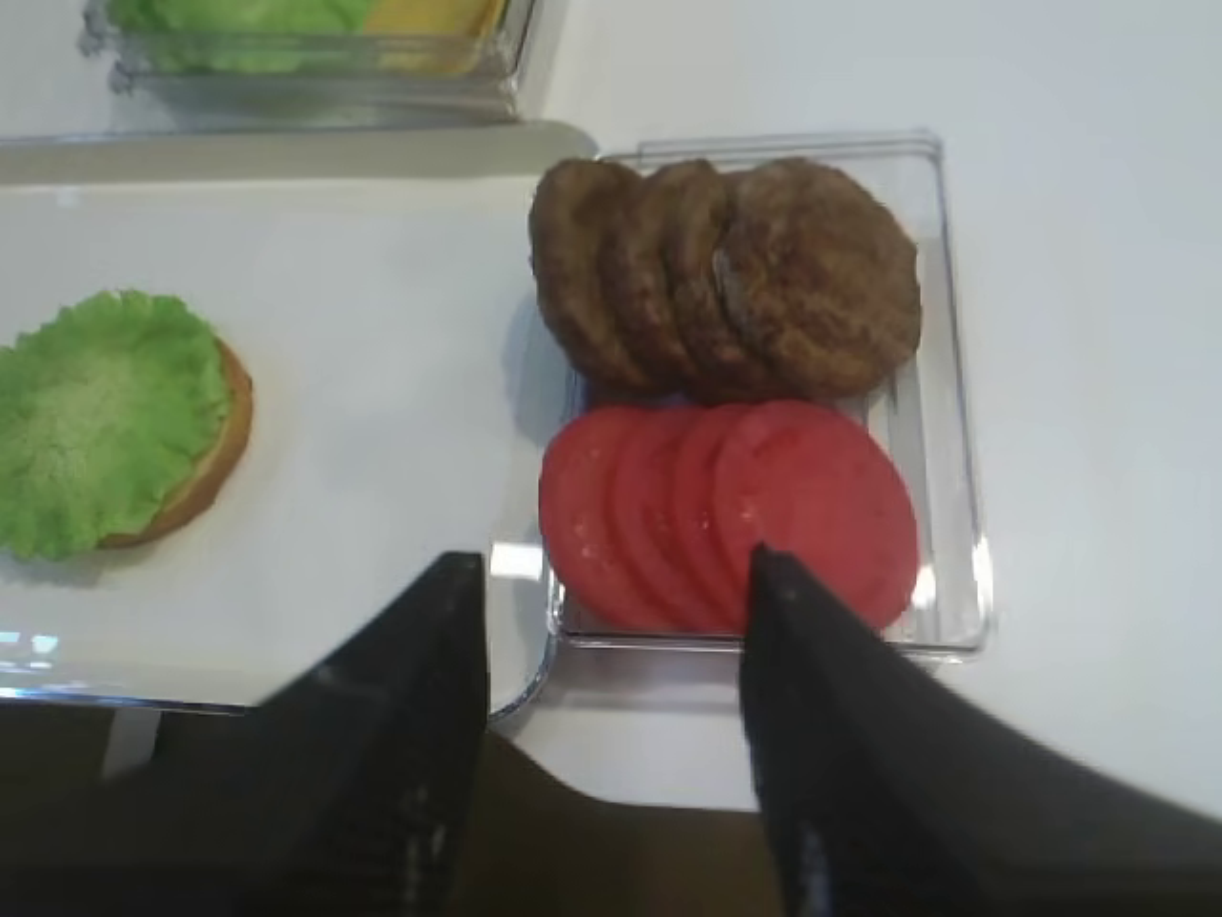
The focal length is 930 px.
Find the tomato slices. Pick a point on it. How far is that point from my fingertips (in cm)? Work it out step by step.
Where the fingertips would meet: pixel (612, 620), depth: about 12.2 cm
Tomato slices: pixel (726, 512), depth: about 29.7 cm
Ahead = object depth - fingertip depth = 29.7 - 12.2 = 17.5 cm
Right of the fingertips: about 3.6 cm
Down from the fingertips: about 0.1 cm
Total distance = sqrt(ahead^2 + right^2 + down^2) = sqrt(17.5^2 + 3.6^2 + 0.1^2) = 17.9 cm
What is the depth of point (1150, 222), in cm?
37.3
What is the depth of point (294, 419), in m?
0.38
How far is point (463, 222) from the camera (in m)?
0.41
